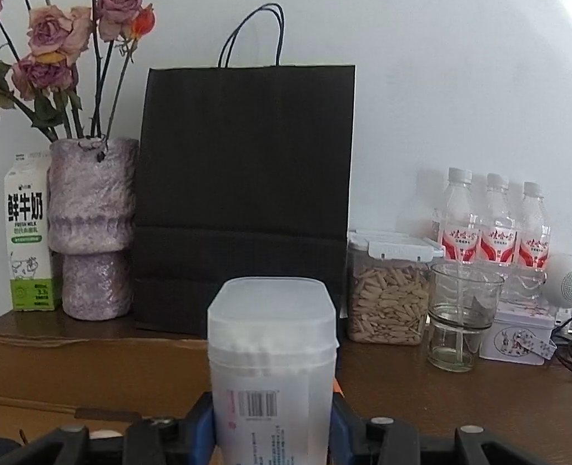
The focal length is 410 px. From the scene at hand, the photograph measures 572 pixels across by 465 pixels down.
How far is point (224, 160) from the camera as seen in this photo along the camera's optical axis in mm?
472

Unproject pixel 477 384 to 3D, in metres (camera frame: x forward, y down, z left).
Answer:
(0.385, 0.154, -0.206)

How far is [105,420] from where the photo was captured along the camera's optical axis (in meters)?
0.280

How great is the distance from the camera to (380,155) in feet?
1.835

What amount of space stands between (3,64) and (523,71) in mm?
742

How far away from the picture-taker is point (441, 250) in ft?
1.528

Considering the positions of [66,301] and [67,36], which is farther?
[66,301]

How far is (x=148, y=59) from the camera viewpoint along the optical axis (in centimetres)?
55.2

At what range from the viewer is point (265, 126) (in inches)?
18.25

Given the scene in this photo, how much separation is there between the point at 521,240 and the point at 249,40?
46.4cm

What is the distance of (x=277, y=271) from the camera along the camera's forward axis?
1.556ft

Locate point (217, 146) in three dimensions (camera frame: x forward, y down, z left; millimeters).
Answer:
(472, -102, 78)

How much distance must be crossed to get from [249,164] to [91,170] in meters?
0.195

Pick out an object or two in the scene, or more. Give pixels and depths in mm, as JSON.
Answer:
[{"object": "barcoded swab jar", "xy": [271, 380], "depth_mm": 105}]

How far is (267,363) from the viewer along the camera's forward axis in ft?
0.344

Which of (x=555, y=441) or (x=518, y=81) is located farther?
(x=518, y=81)

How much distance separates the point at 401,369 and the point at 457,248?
0.593 feet

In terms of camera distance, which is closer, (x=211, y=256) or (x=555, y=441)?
(x=555, y=441)
